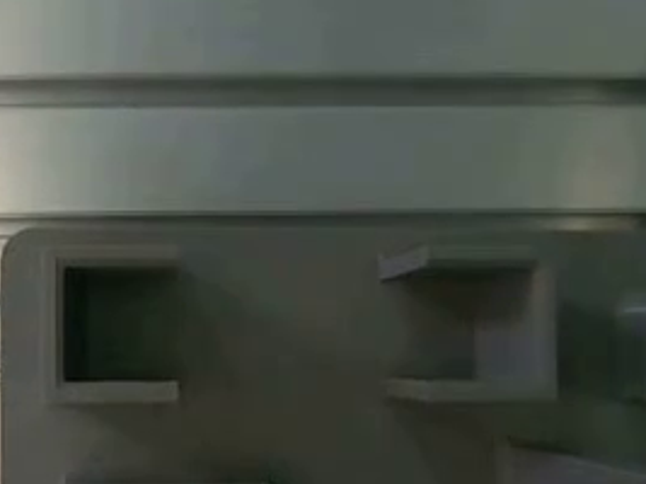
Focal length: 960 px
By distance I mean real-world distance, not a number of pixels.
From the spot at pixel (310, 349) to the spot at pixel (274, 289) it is 0.020 m.
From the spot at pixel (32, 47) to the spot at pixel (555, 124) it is 0.154 m.
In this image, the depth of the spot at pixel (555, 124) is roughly 0.302 m.
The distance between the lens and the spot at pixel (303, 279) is 0.274 m.
